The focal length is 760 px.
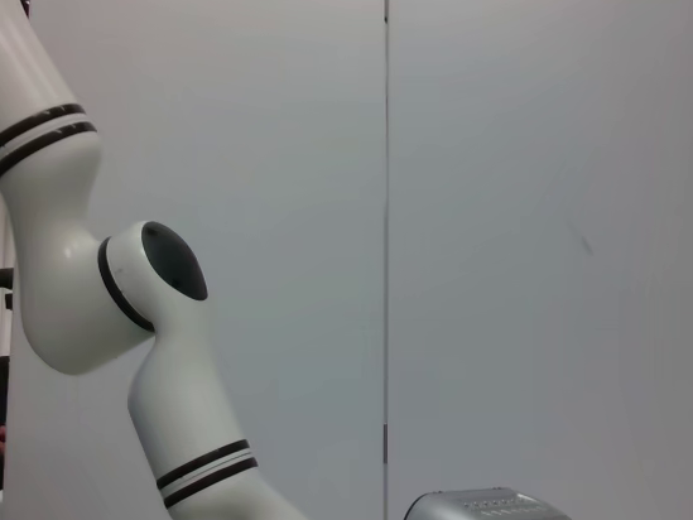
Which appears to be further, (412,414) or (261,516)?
(412,414)

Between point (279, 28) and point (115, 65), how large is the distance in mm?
192

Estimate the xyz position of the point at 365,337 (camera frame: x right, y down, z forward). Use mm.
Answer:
(22, 91, 890)

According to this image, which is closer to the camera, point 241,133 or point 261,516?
point 261,516

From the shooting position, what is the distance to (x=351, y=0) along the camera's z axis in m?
0.927

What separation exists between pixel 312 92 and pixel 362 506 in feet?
1.594

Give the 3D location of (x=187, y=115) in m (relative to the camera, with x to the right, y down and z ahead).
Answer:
(-0.183, -0.166, 0.892)

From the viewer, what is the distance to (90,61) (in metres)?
0.887

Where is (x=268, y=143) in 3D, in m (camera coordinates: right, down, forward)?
(-0.091, -0.136, 0.899)

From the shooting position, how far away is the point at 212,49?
2.964ft

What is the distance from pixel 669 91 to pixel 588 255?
0.233m

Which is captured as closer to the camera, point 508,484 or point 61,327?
point 61,327

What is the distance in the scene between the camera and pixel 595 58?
952 millimetres

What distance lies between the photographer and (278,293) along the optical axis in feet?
2.897

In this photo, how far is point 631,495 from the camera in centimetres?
90.2

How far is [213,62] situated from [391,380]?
42.4cm

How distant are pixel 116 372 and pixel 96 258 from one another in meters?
0.366

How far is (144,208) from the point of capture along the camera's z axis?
0.875 meters

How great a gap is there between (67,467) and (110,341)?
1.243ft

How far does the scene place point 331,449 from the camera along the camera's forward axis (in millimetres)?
874

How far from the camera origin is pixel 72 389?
0.836 metres
